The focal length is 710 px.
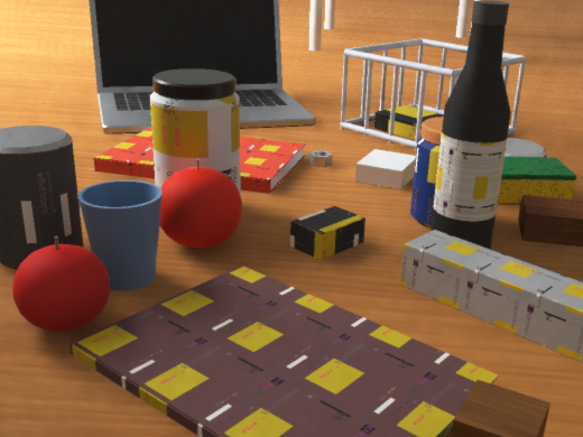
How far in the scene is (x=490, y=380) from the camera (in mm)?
471

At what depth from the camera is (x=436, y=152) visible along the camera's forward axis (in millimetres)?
698

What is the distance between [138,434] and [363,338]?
17.3 centimetres

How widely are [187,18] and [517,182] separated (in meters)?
0.67

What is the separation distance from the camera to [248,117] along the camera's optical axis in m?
1.08

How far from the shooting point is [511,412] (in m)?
0.39

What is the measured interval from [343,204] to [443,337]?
11.11 inches

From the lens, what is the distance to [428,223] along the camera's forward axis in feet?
2.38

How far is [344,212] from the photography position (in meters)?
0.70

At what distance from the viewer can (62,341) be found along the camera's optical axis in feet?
1.73

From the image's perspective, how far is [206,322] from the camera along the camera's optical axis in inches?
21.12

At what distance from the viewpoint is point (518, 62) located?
1025 mm

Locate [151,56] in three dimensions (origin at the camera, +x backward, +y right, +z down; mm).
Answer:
(-1207, -230, -268)

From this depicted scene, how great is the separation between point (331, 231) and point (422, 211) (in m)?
0.12

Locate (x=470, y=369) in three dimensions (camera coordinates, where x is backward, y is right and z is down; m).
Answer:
(-0.483, 0.124, 0.104)

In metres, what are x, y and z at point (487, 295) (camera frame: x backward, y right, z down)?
(-0.553, 0.155, 0.061)
